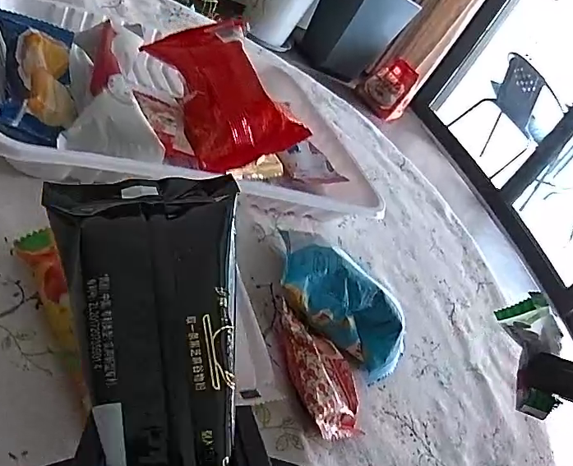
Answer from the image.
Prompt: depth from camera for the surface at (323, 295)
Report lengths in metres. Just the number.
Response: 0.262

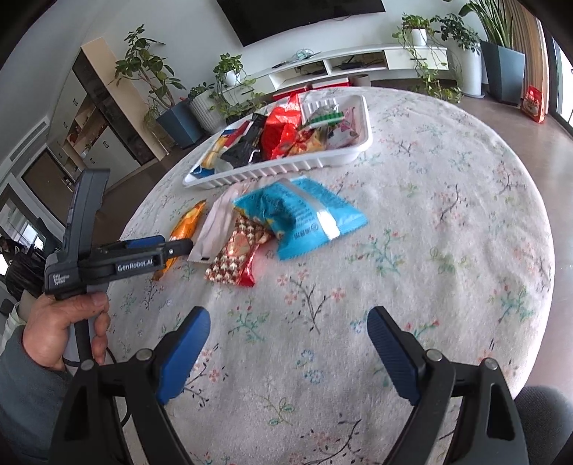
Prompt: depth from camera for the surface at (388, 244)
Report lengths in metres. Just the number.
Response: 0.155

